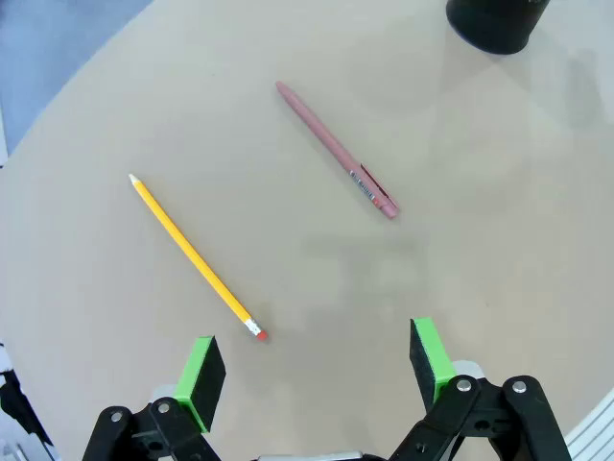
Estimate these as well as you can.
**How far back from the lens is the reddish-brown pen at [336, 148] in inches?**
10.1

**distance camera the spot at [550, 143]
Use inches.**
9.1

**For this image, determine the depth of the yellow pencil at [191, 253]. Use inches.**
10.4

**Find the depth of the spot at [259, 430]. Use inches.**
9.8

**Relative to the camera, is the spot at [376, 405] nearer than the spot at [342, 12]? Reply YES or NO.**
YES

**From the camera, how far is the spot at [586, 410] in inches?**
7.9

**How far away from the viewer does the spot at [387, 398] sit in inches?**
9.3

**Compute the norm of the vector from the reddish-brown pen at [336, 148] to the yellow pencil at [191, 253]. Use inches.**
5.4

